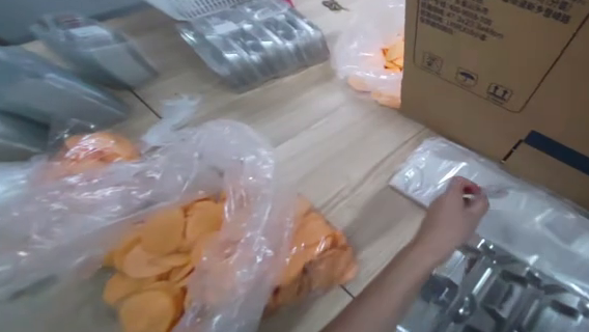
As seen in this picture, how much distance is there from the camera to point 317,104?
0.682 meters

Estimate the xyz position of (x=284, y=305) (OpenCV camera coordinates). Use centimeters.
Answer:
(0.3, 21.9, 52.3)

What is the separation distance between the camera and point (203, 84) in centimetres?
76.3

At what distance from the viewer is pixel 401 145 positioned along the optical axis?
581mm

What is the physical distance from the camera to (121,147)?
68.4 cm

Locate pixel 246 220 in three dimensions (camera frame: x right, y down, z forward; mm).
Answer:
(-43, 74, 452)

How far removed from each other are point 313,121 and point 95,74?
406 millimetres

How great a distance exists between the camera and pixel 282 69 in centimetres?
69.6

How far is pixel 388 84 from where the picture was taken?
0.596m

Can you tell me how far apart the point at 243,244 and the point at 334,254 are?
14.5cm

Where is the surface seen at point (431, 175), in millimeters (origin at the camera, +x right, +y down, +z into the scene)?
(211, 31, 526)

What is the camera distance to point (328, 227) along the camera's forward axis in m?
0.550

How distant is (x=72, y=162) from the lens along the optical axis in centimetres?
67.0

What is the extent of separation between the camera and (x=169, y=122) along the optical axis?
0.737m

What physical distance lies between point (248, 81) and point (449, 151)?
430 millimetres

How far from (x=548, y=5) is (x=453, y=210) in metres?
0.284
